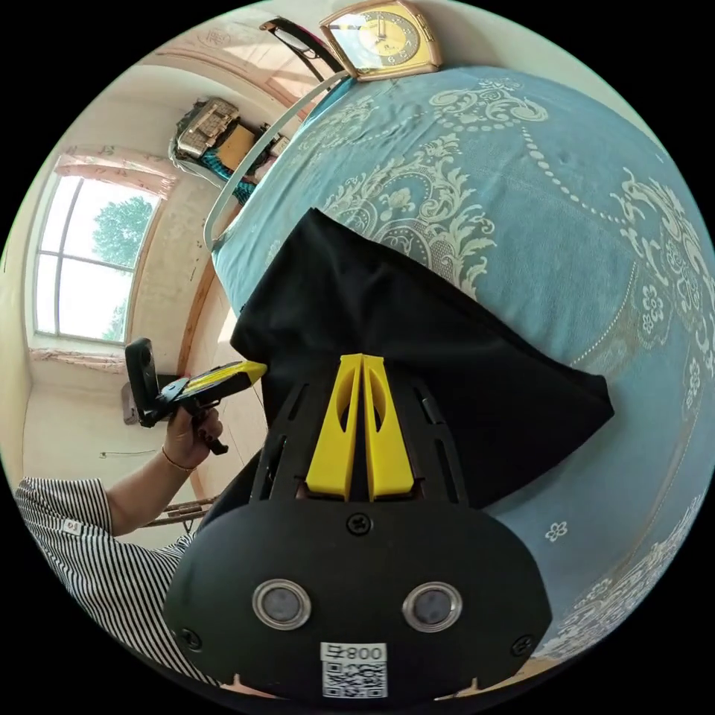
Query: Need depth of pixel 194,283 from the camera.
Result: ~7.9ft.
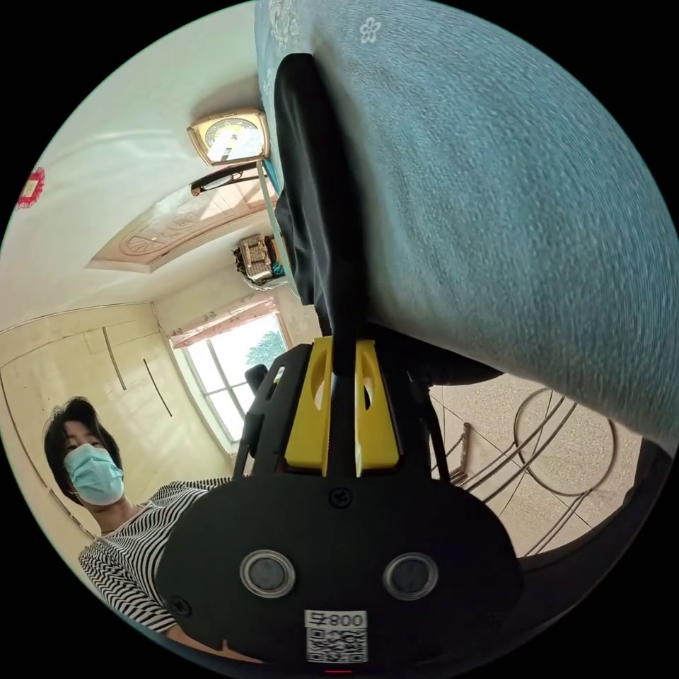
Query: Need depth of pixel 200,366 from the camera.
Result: ~12.1ft.
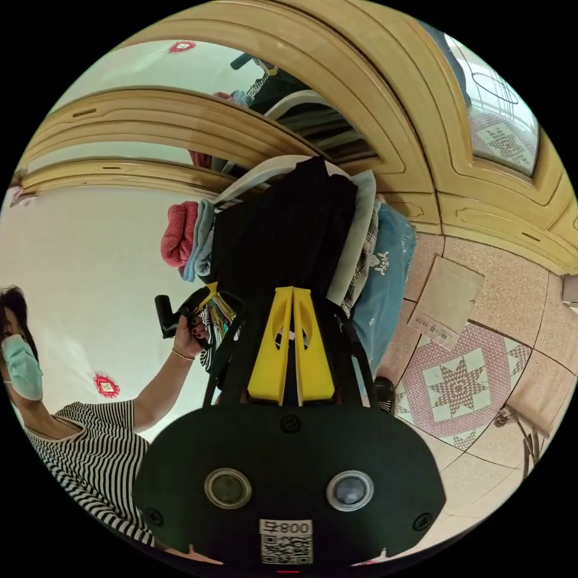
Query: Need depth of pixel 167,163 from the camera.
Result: ~1.6ft.
